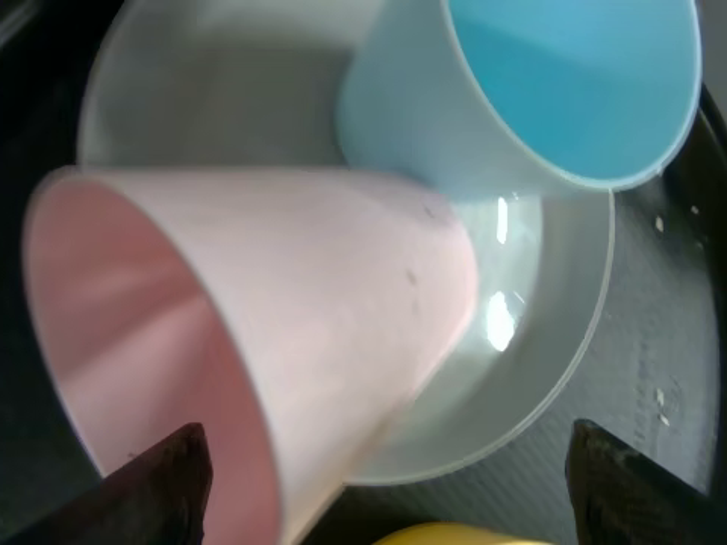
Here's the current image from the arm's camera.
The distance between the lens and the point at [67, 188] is 0.083m.
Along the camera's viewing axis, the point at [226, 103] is 0.158m out.
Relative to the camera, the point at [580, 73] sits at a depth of 0.136m.
